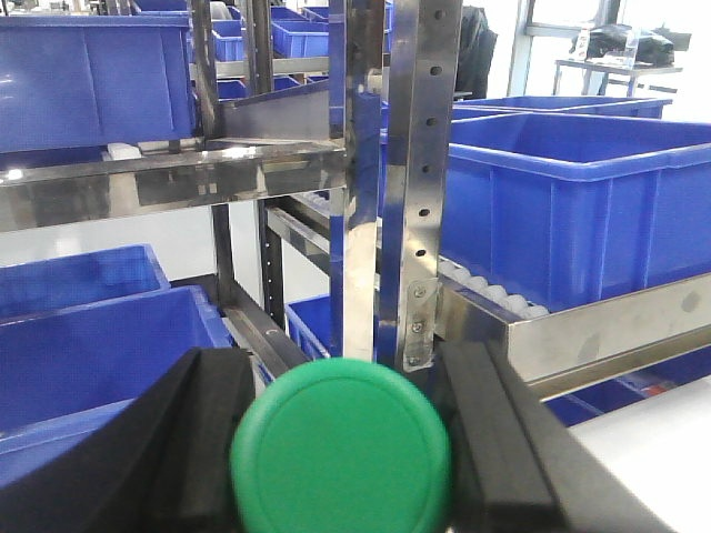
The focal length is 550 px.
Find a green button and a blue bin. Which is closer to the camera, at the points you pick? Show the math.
Green button: at (341, 444), depth ~ 8.8 cm
Blue bin: at (92, 80), depth ~ 73.6 cm
Compare the depths: 8.8 < 73.6
Closer: green button
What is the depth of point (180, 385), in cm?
9.6
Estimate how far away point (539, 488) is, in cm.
7.6
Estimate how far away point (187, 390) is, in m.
0.098
